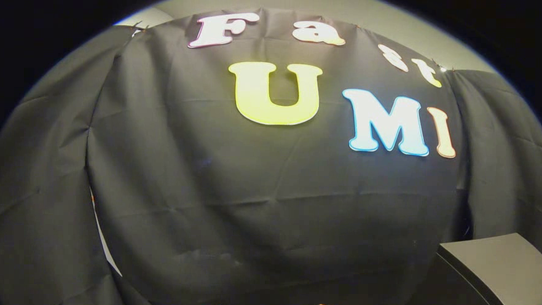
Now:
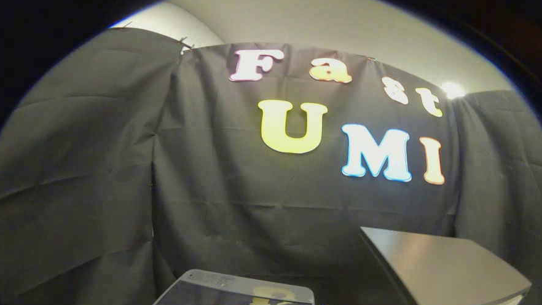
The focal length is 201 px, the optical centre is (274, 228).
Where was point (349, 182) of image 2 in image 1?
[359, 160]
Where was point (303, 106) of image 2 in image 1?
[290, 67]
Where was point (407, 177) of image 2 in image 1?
[424, 150]
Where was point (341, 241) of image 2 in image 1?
[356, 236]
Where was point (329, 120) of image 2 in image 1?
[325, 84]
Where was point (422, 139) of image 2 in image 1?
[430, 109]
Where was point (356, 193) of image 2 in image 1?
[368, 173]
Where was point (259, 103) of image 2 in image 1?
[229, 67]
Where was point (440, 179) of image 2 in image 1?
[452, 153]
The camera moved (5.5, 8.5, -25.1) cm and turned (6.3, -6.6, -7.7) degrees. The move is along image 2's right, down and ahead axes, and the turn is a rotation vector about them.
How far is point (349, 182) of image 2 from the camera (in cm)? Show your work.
In image 1: (359, 160)
Lens distortion: too large to triangulate
Depth by eye ≈ 85.2 cm
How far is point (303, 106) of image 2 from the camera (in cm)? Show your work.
In image 1: (290, 67)
Lens distortion: too large to triangulate
Depth by eye ≈ 77.5 cm
